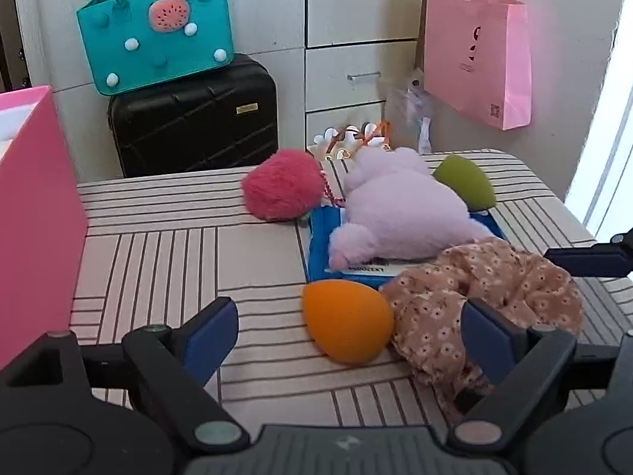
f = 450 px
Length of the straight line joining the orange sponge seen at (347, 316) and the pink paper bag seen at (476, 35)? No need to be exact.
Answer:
82 cm.
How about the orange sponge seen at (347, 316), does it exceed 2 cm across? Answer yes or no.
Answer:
Yes.
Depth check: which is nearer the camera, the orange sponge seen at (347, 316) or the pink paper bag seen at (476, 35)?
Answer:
The orange sponge.
